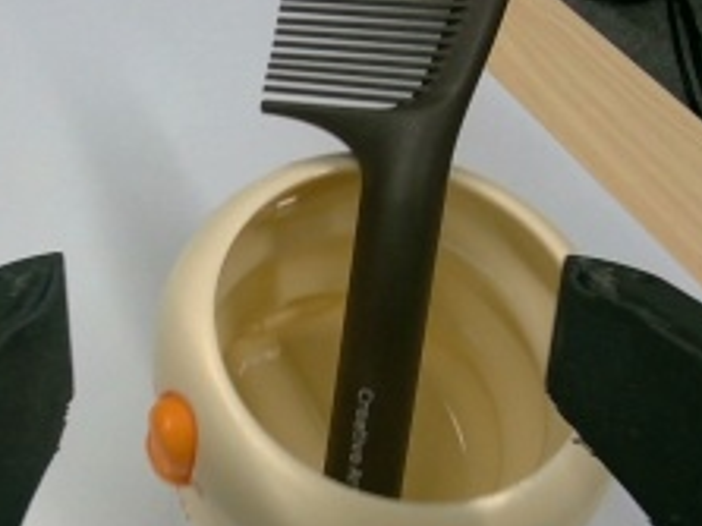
Query: How far does the surface at <517, 168> lie from the point of view of this shot?
(a) 623 mm (b) 307 mm (c) 2559 mm (d) 1262 mm
Result: (b)
Query: Could you work out the distance between the surface at <203, 366> and the surface at <369, 190>?
(a) 31 mm (b) 53 mm
Result: (b)
Query: Which of the surface at <61, 165> or the surface at <470, 64> is the shorter distance from the camera?
(a) the surface at <470, 64> (b) the surface at <61, 165>
Result: (a)
